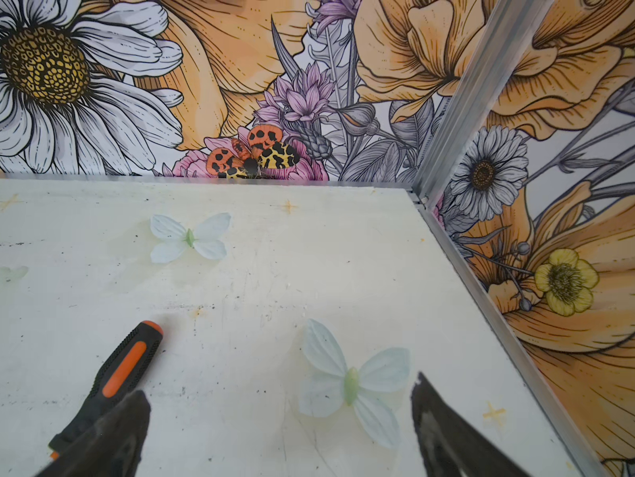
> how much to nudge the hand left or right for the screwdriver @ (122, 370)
Left 11.8 cm.
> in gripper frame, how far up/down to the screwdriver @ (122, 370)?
Down 7.9 cm.
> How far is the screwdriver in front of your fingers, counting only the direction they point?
8.3 cm.
